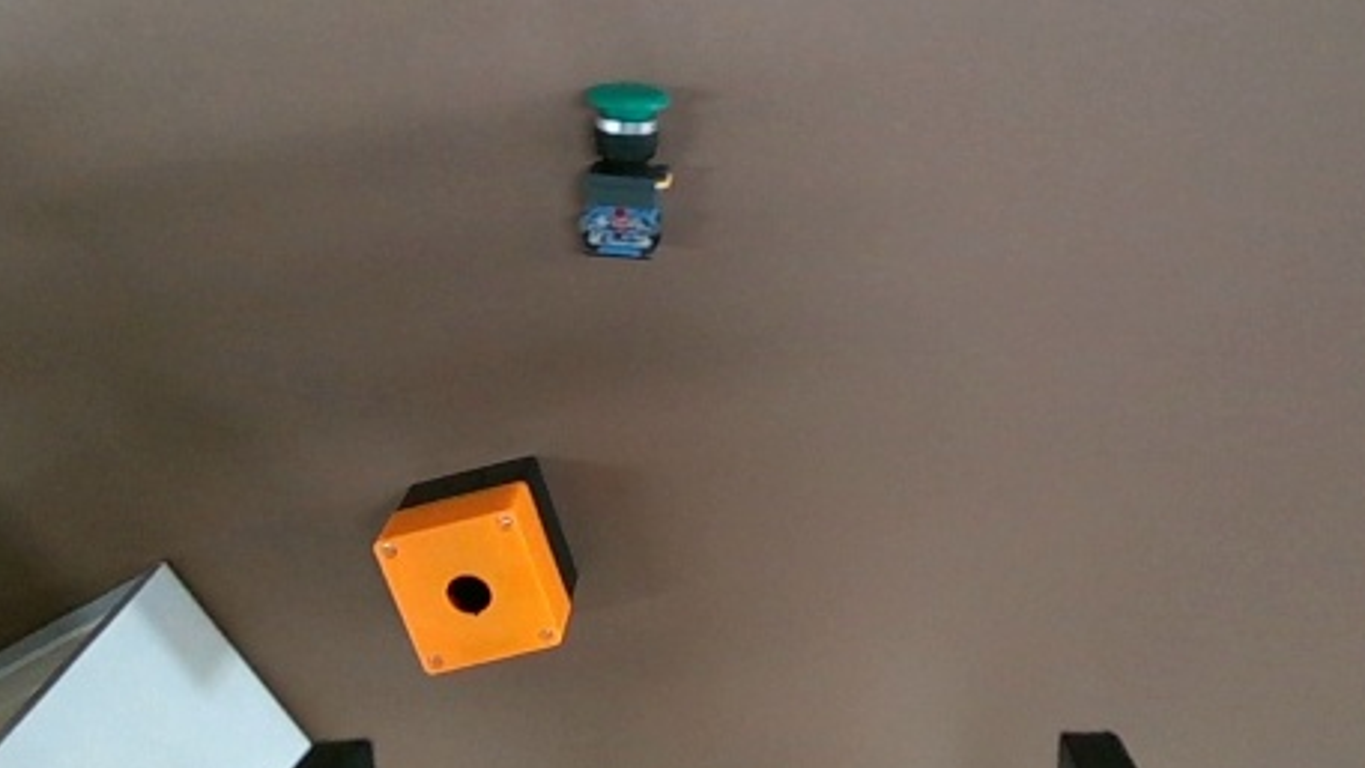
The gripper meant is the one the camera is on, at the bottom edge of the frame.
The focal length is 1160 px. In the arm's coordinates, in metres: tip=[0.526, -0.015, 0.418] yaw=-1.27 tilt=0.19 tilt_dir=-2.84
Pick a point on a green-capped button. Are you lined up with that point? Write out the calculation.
Green-capped button: at (625, 103)
Going straight down, the gripper lands at: (762, 191)
Error right in the image ≈ -0.061 m
Error up in the image ≈ 0.047 m
Image right, in the arm's axes = (cos(yaw), sin(yaw)) = (cos(-1.27), sin(-1.27)) = (0.296, -0.955)
Image up, in the arm's axes = (-sin(yaw), cos(yaw)) = (0.955, 0.296)
Move = error right * image right + error up * image up = -0.061 * (0.296, -0.955) + 0.047 * (0.955, 0.296) = (0.027, 0.072) m
New position = tip + move = (0.526, -0.015) + (0.027, 0.072) = (0.553, 0.057) m
Length of the move = sqrt(0.027^2 + 0.072^2) = 0.077 m
Lined up (within 0.02 m)? 0.077 >= 0.02, so no
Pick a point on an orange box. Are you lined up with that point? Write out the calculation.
Orange box: at (473, 554)
Going straight down, the gripper lands at: (762, 191)
Error right in the image ≈ -0.142 m
Error up in the image ≈ -0.161 m
Image right, in the arm's axes = (cos(yaw), sin(yaw)) = (cos(-1.27), sin(-1.27)) = (0.296, -0.955)
Image up, in the arm's axes = (-sin(yaw), cos(yaw)) = (0.955, 0.296)
Move = error right * image right + error up * image up = -0.142 * (0.296, -0.955) + (-0.161) * (0.955, 0.296) = (-0.196, 0.088) m
New position = tip + move = (0.526, -0.015) + (-0.196, 0.088) = (0.330, 0.073) m
Length of the move = sqrt((-0.196)^2 + 0.088^2) = 0.215 m
Lined up (within 0.02 m)? 0.215 >= 0.02, so no
